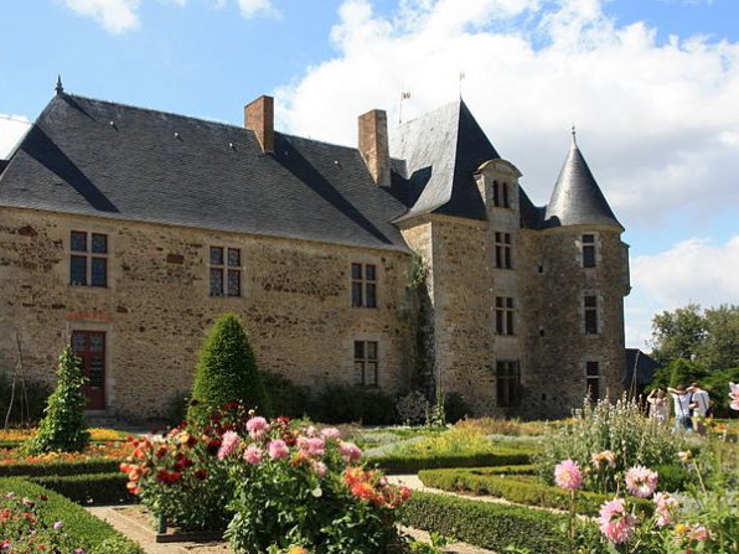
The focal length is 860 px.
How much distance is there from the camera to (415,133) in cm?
2724

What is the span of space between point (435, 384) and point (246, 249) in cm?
608

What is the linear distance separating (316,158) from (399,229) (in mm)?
3264

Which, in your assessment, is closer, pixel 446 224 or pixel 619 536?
pixel 619 536

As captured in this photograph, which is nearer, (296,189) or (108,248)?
(108,248)

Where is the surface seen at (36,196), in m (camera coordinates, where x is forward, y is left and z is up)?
(17.87, 7.02, 1.70)

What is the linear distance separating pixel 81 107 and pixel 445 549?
17029mm

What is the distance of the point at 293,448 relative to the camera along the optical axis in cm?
628

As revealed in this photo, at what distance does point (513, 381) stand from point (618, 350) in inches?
119

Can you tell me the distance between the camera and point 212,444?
6.78 m

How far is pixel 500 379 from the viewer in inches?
957

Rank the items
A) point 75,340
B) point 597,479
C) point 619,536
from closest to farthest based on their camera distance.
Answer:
point 619,536, point 597,479, point 75,340

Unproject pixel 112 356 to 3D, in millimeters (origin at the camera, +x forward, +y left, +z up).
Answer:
(18470, 5588, -1724)

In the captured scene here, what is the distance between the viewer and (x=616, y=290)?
24.9 metres

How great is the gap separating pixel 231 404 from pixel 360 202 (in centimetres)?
1677

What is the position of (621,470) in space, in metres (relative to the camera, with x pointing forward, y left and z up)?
(9.10, -2.64, -2.03)

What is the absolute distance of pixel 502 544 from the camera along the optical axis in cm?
682

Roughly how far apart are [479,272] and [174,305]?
8612 millimetres

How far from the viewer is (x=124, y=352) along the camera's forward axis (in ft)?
61.1

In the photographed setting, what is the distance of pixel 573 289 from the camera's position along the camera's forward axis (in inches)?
975

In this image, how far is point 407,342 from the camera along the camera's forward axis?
23.3 metres

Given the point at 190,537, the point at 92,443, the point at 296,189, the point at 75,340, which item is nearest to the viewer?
the point at 190,537

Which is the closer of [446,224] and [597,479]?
[597,479]
